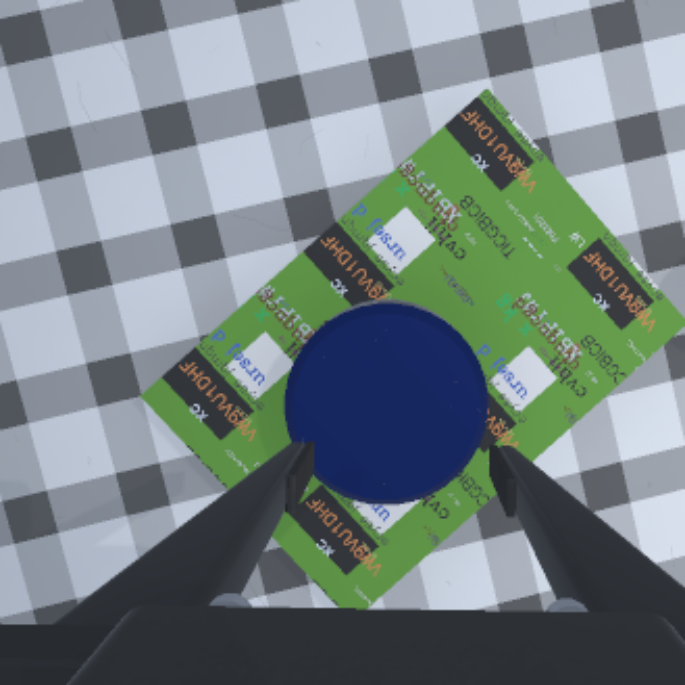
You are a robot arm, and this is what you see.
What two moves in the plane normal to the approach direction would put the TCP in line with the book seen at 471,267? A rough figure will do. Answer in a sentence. To line the gripper up with the book seen at 471,267, it should move 1 in to the right and 2 in up.
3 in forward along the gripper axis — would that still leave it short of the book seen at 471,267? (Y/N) Y
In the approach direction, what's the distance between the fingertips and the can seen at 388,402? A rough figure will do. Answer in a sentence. Moving straight along its axis, the tool tip reaches the level of the can seen at 388,402 after 3 in.
